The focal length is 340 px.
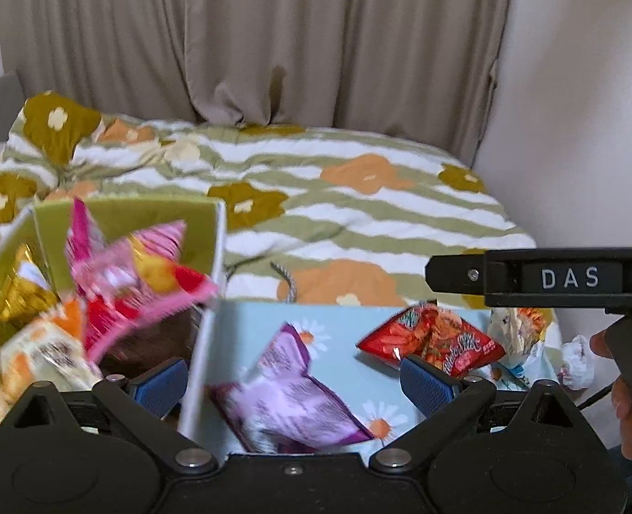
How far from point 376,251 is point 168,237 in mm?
596

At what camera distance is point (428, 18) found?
103.7 cm

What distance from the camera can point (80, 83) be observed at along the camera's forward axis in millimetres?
1076

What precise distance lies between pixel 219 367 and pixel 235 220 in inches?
20.63

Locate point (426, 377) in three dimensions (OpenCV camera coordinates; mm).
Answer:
(41, 43, 115)

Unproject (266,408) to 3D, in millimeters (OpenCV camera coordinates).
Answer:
(-36, 111, 231)

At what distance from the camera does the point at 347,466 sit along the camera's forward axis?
0.185ft

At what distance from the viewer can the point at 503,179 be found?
3.957 feet

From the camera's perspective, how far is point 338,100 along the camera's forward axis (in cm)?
134.5

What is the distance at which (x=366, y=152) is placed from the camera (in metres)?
1.09

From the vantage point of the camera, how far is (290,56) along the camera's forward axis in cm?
109.0

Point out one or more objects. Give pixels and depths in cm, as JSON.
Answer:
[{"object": "red bag", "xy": [432, 340], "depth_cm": 29.9}, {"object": "pink marshmallow bag", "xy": [136, 280], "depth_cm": 20.6}, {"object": "purple bag", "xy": [286, 403], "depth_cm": 23.1}, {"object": "gold packet", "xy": [22, 292], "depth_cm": 23.4}, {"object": "blue daisy cloth", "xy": [336, 326], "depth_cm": 39.0}]

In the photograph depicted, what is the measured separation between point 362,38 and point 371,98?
0.883 ft

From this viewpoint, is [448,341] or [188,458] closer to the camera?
[188,458]

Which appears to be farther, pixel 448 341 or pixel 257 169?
pixel 257 169

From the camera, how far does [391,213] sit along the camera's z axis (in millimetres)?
898

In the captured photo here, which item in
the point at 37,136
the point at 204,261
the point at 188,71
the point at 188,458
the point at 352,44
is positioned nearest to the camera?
the point at 188,458

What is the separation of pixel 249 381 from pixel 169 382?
0.485 feet
